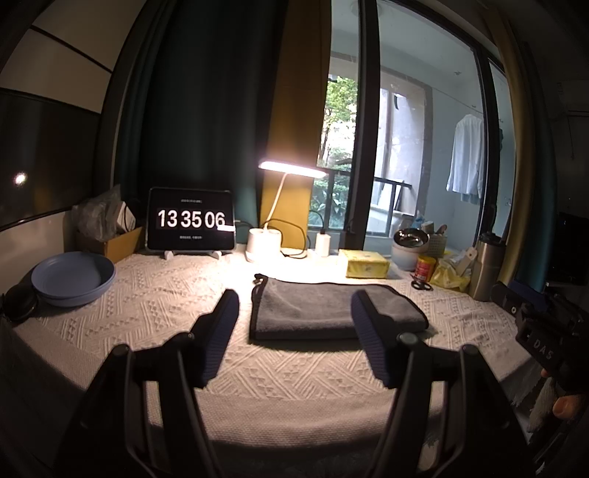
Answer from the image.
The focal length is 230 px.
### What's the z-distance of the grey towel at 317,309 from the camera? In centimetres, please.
38.0 centimeters

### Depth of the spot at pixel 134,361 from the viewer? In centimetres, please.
6.0 centimeters

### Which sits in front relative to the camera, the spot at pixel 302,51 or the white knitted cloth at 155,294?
The white knitted cloth at 155,294

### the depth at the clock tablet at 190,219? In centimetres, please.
56.8 centimeters

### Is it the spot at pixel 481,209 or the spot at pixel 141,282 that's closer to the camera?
The spot at pixel 141,282

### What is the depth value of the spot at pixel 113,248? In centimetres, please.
39.3 centimeters

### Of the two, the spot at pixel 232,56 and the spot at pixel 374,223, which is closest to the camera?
The spot at pixel 232,56

